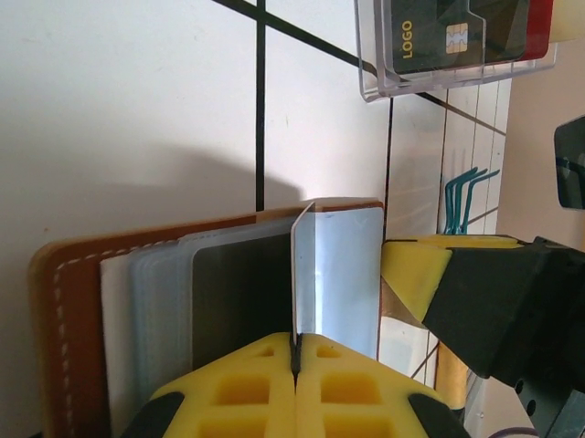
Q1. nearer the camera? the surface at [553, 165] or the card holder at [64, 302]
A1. The card holder at [64, 302].

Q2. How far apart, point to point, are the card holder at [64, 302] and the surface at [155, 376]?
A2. About 2.6 cm.

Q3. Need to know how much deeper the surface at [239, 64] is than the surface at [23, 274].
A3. About 3.6 cm.

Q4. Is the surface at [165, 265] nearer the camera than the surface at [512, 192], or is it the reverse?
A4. The surface at [165, 265].

